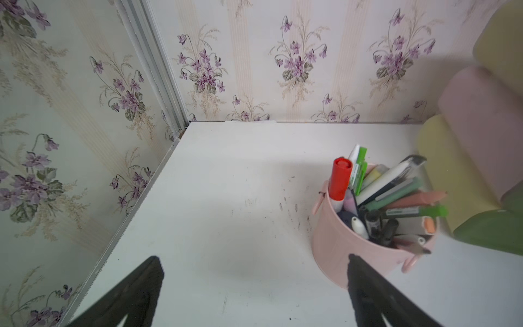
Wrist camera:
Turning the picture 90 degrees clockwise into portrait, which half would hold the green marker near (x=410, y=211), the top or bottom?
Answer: bottom
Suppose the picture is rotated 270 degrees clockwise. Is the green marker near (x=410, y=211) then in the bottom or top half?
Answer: top
